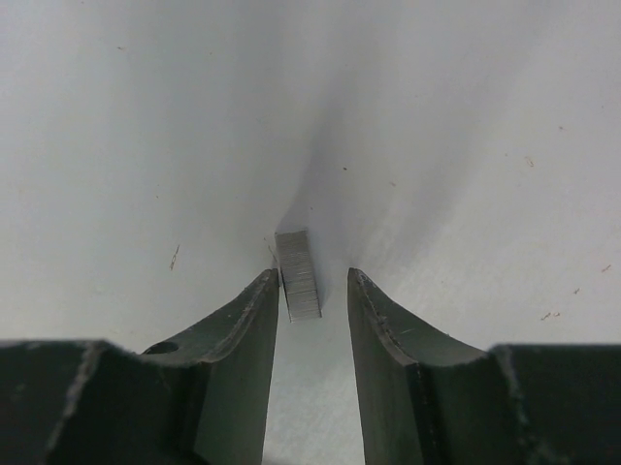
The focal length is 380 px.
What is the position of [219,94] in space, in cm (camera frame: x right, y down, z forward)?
(-3.5, -5.2, 13.9)

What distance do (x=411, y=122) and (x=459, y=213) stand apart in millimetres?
40

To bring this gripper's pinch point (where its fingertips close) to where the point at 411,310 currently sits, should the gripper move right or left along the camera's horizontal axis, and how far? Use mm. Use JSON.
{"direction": "right", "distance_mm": 40}

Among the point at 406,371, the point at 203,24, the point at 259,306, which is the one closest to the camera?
the point at 406,371

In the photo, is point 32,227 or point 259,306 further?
point 32,227

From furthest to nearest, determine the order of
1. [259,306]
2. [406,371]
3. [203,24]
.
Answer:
1. [203,24]
2. [259,306]
3. [406,371]

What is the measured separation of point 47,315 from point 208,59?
119 millimetres

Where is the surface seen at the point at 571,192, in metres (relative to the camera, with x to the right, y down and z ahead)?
(0.100, -0.017, 0.146)

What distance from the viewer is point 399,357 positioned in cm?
6.5

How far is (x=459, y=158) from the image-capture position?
0.144 metres

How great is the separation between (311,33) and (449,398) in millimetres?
132

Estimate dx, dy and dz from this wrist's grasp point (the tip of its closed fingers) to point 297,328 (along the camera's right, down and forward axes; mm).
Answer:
(-6, 21, 4)

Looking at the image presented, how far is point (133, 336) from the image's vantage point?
153 millimetres

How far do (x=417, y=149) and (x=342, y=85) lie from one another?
0.121ft

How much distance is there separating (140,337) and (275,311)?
0.211 ft

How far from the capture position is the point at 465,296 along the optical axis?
0.152 meters

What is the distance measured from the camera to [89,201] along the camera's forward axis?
0.474 ft

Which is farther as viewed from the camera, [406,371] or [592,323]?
[592,323]

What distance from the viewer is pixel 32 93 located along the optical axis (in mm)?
138

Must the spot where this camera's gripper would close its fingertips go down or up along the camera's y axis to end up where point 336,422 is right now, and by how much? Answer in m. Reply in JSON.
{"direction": "down", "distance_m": 0.063}

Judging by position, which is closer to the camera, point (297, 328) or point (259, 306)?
point (259, 306)

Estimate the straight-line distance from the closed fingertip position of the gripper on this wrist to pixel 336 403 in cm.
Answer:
5.6

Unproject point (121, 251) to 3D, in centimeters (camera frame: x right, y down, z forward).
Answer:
(-7.6, 0.6, 14.7)

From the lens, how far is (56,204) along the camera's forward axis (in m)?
0.144

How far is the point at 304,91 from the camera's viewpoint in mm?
140

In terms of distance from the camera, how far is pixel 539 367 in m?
0.033

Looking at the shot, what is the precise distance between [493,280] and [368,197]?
6.1cm
